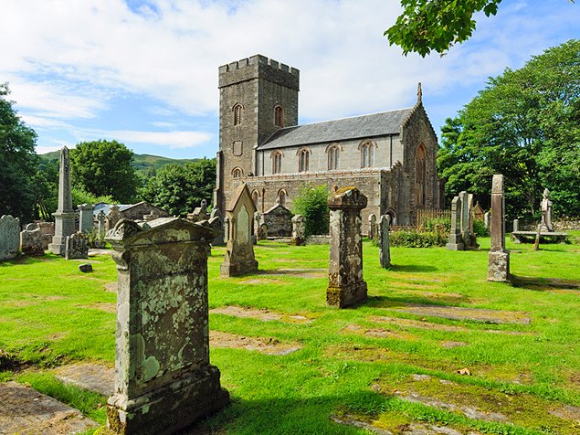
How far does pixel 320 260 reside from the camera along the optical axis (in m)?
13.9

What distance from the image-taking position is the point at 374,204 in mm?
29959

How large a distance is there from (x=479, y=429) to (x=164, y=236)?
284 cm

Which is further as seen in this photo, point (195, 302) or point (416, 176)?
point (416, 176)

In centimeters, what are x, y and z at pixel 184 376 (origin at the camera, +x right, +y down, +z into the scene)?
(-87, 132, 335)

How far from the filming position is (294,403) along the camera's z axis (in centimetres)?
350

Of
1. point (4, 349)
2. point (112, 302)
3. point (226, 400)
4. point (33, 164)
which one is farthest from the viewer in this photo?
point (33, 164)

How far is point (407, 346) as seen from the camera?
16.0 feet

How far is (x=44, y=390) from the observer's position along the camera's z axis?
3.96 metres

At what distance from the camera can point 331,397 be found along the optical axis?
3.57 m

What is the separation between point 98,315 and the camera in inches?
261

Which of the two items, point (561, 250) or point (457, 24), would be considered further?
point (561, 250)

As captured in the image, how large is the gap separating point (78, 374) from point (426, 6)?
6.50 meters

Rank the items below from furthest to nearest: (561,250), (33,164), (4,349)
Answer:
(33,164) > (561,250) > (4,349)

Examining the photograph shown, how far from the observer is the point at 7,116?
30.9 metres

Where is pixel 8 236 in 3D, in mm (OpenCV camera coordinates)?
(-9916, 660, 14409)

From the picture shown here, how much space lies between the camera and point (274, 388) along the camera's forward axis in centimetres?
379

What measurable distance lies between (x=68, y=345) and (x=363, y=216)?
27.0 m

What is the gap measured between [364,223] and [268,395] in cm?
2801

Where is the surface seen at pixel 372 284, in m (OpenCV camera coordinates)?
(1.82, 1.49, 8.89)

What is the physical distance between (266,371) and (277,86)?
42.7 meters

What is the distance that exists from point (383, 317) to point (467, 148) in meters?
37.0

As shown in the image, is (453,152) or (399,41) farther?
(453,152)
